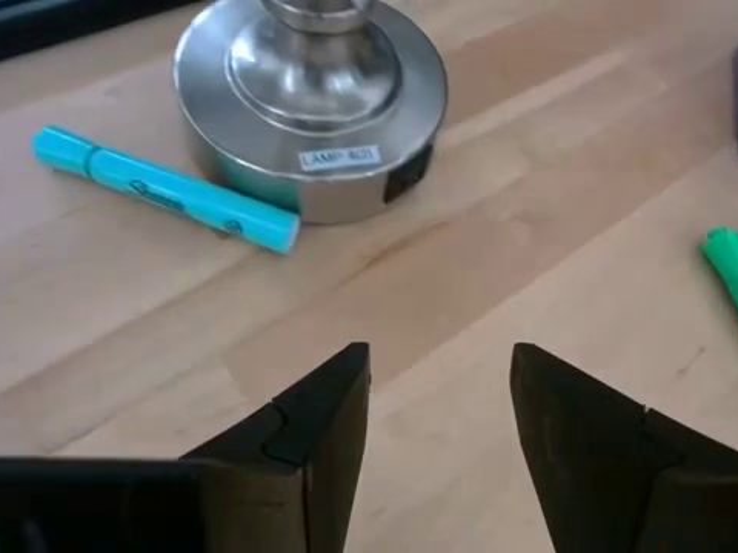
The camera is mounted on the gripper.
Input: What is the true length of the blue marker located at (183, 194), not its size in pixels? In centimeters, please. Round it.
Output: 12
Input: Is the blue marker located at (183, 194)'s width bigger than 2.9 centimetres?
Output: no
